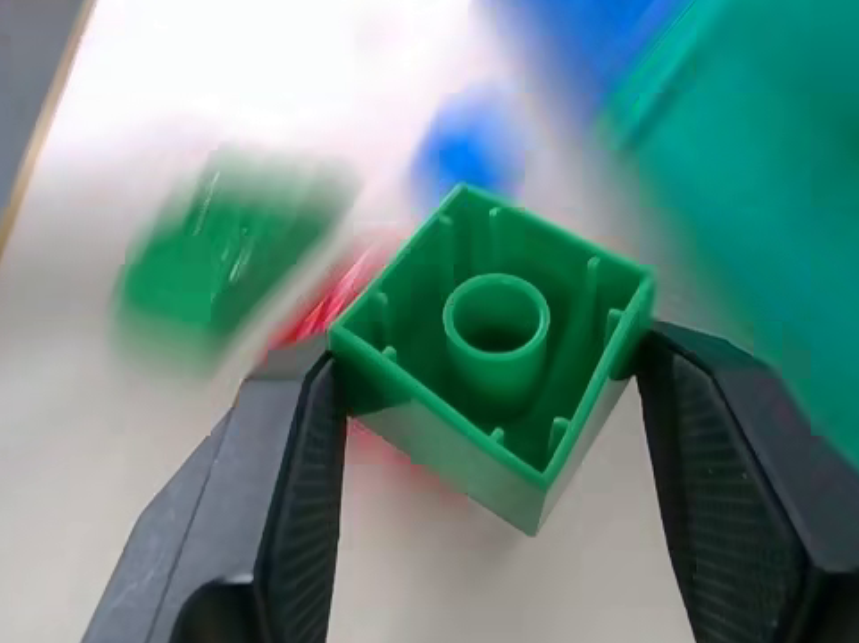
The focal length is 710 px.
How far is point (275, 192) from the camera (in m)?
0.197
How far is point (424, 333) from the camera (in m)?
0.102
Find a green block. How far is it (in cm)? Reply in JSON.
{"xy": [220, 249], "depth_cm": 17.6}
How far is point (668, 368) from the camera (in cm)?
8.5
